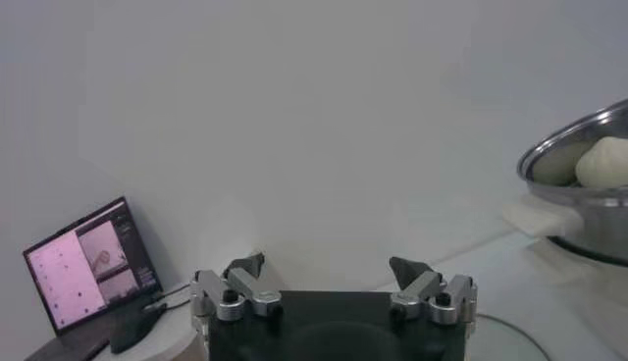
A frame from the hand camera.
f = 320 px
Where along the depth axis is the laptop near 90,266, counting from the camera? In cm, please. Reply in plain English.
The z-distance from the camera to the laptop near 90,266 is 82.5 centimetres.
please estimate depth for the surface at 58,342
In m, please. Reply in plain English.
Measured from the camera, the surface at 58,342 is 0.791 metres away.
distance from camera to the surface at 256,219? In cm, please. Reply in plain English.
The surface at 256,219 sits 77.2 centimetres from the camera.
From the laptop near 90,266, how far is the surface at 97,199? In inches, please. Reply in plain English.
The straight-line distance between the laptop near 90,266 and the surface at 97,199 is 6.8 inches.
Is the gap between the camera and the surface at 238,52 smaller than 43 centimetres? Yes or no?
no
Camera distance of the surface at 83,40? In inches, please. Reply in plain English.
In camera coordinates, the surface at 83,40 has a depth of 29.3 inches.
